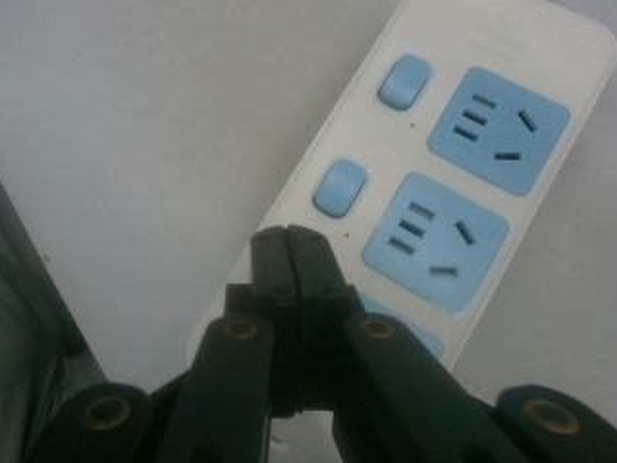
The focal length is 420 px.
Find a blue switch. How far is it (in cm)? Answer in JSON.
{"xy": [340, 188], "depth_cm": 13.0}
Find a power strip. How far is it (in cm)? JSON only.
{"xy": [459, 145], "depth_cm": 13.1}
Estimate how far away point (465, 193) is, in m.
0.13
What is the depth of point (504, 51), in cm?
13.6
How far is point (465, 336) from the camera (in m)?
0.12
